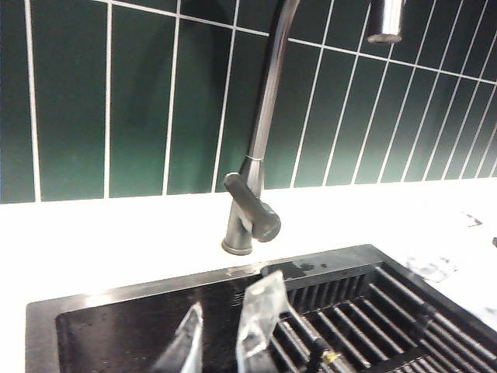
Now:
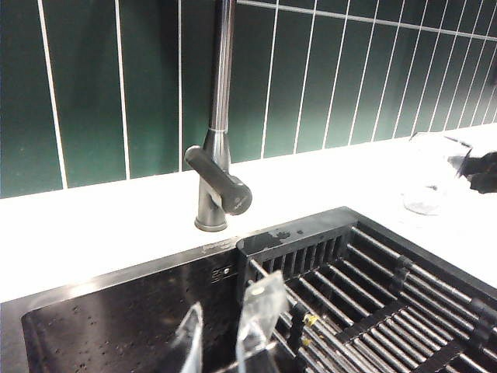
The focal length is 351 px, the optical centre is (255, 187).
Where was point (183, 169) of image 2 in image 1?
[216, 190]
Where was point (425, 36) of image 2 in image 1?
[464, 83]
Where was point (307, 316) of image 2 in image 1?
[325, 353]
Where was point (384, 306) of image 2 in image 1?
[402, 352]
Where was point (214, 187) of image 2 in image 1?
[246, 213]
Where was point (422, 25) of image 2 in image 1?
[462, 73]
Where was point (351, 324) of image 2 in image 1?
[368, 366]
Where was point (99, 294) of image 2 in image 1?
[127, 304]
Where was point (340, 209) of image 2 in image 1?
[366, 247]
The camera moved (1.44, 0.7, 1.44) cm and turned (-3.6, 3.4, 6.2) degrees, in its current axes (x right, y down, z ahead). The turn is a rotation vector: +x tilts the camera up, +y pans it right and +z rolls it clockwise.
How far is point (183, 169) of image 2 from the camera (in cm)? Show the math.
Same point in image 1: (216, 190)
Lens distortion: small
Corrected for the turn = (216, 190) rotated by (3.6, -3.4, -6.2) degrees = (194, 173)
Shift in x = 194 − 183 = 11 px
Pixels from centre = 194 − 255 = -61 px
Depth = (focal length × move right − pixels from centre × move ahead) ÷ shift = (351 × 1.44 − (-61) × 1.44) ÷ 11 = (505.44 − (-87.84)) ÷ 11 = 593.28 ÷ 11 = 53.9 cm
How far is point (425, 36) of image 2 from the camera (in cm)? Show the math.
Same point in image 1: (464, 83)
Lens distortion: small
Corrected for the turn = (464, 83) rotated by (3.6, -3.4, -6.2) degrees = (428, 41)
Shift in y = 41 − 36 = 5 px, too small to triangulate
Depth ≈ 76.0 cm
